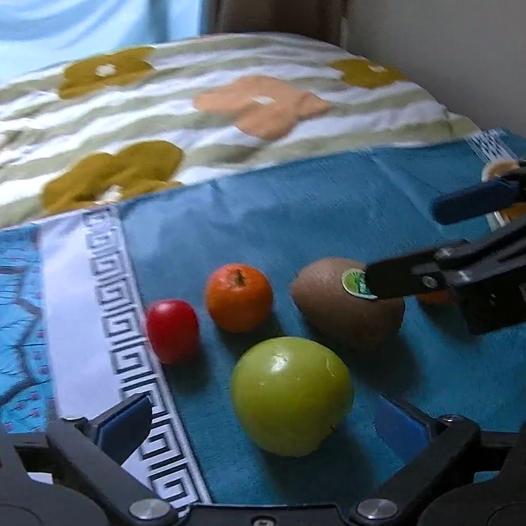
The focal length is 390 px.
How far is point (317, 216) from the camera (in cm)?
28.6
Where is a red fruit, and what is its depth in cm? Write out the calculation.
Location: (171, 329)
Opposite edges: (170, 299), (175, 363)
Size in pixels = √((175 − 170)² + (363 − 299)²) = 64 px
True size ≈ 3.4 cm
Distance = focal length × true size / size in pixels = 390 × 3.4 / 64 = 20.7 cm
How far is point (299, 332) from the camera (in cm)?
22.8
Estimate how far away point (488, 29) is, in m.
0.711
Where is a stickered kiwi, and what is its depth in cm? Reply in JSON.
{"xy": [345, 314], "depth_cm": 20.0}
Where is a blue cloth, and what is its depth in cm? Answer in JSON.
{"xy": [322, 199], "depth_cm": 29.8}
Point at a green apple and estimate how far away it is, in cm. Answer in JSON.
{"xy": [290, 395], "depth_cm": 15.6}
